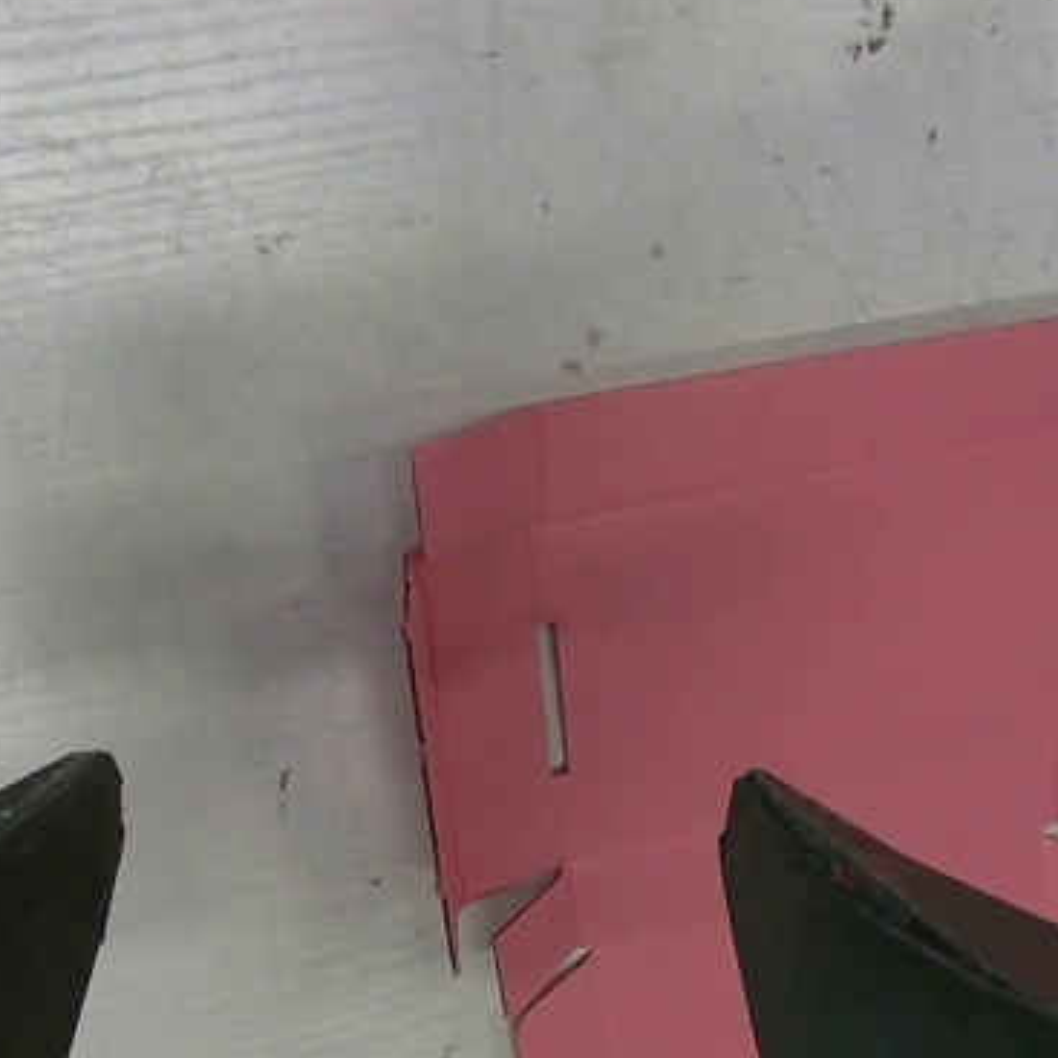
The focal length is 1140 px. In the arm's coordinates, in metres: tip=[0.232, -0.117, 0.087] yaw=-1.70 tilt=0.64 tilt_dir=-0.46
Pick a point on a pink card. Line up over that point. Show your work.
Pink card: at (900, 575)
Going straight down, the gripper lands at: (342, 639)
Offset right in the picture ≈ 0.121 m
Offset up in the picture ≈ 0.008 m
Picture right, in the arm's axes = (cos(yaw), sin(yaw)) = (cos(-1.70), sin(-1.70)) = (-0.129, -0.992)
Picture up, in the arm's axes = (-sin(yaw), cos(yaw)) = (0.992, -0.129)
Move = offset right · picture right + offset up · picture up = 0.121 · (-0.129, -0.992) + 0.008 · (0.992, -0.129) = (-0.008, -0.121) m
Target = tip + move = (0.232, -0.117) + (-0.008, -0.121) = (0.224, -0.238) m
Length of the move = √((-0.008)² + (-0.121)²) = 0.121 m
Lined up before the move (within 0.02 m)? 0.121 ≥ 0.02, so no
